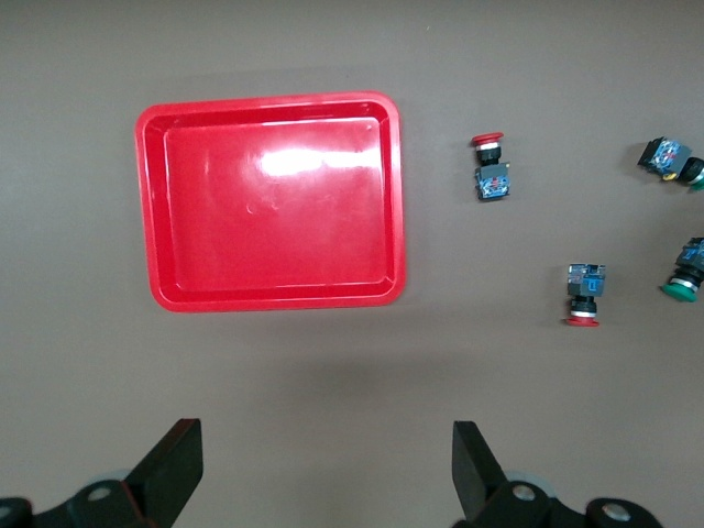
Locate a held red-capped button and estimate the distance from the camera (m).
not in the image
Find the red tray. Give the pixel, then the depth in m.
(x=154, y=210), 0.543 meters
Let me know the depth of the surface at (x=198, y=66).
0.541 meters
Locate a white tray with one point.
not visible
